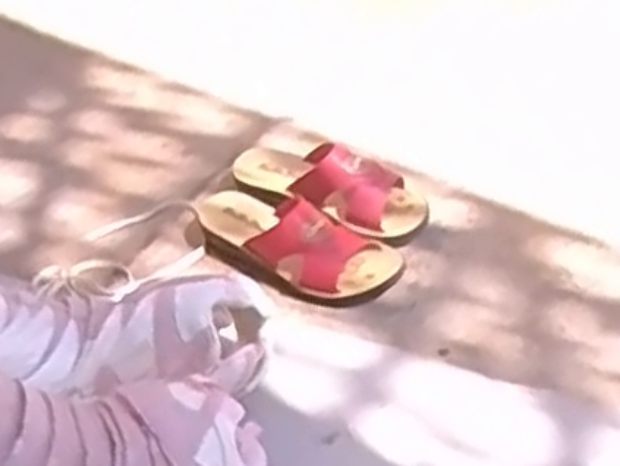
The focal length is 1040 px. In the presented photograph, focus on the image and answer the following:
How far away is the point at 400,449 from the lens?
2.991 feet

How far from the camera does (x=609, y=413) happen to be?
3.015 ft

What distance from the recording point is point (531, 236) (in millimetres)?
1074

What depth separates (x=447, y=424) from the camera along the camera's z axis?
36.63 inches

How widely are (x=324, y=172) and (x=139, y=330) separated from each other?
288 mm

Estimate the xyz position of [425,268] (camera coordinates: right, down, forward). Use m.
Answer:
(0.118, 0.036, 1.059)

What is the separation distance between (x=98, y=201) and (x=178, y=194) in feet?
0.299

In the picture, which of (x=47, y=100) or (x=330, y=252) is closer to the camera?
(x=330, y=252)

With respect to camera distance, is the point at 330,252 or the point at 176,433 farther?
the point at 330,252

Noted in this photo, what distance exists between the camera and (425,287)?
104.4 cm

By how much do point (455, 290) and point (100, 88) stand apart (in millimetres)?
560

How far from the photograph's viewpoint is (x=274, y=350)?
97.0cm

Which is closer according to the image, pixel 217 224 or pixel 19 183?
pixel 217 224

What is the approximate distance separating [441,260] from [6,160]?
552 mm

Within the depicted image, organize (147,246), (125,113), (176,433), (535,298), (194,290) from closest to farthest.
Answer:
1. (176,433)
2. (194,290)
3. (535,298)
4. (147,246)
5. (125,113)

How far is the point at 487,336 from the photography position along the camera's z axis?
1000 mm

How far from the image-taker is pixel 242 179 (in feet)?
3.802

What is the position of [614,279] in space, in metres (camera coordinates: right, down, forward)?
(0.301, 0.045, 1.020)

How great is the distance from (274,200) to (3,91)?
44.7 cm

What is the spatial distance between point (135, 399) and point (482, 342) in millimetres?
342

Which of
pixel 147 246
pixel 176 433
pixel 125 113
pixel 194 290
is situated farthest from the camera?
pixel 125 113

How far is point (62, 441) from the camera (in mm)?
758

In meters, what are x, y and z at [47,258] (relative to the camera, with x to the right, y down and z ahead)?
(-0.287, 0.028, 1.143)
